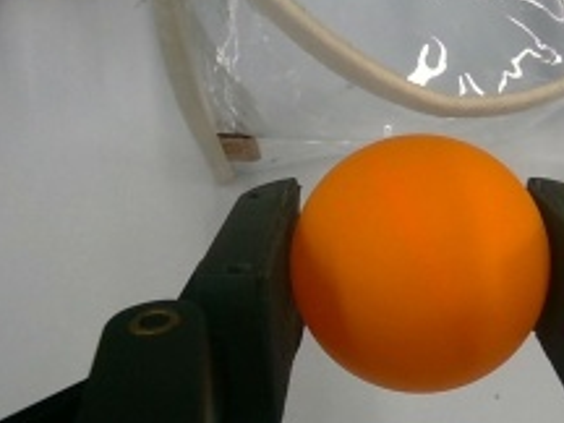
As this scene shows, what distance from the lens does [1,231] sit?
1.189ft

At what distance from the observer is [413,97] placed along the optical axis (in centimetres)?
10.4

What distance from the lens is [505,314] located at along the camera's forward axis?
8.2 centimetres

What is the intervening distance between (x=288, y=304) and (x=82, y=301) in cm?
28.2

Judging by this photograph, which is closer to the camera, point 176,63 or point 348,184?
point 348,184

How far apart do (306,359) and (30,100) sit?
0.228 metres

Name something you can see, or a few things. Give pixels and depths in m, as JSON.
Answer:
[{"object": "orange ball", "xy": [416, 262], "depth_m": 0.083}]

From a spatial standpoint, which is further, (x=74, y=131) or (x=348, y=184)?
(x=74, y=131)

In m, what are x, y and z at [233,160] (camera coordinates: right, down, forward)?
(-0.024, -0.027, 0.310)

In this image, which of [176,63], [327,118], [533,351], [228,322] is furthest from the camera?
[327,118]

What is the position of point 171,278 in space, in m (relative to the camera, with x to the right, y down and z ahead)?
(-0.062, 0.039, 0.337)

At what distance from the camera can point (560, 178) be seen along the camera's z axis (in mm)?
300

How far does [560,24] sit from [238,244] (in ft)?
0.977

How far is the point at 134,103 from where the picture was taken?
35.8 cm

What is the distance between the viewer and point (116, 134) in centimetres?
35.7

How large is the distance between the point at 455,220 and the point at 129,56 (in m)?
0.316

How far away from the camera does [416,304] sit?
0.083 metres

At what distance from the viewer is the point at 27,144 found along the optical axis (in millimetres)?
368
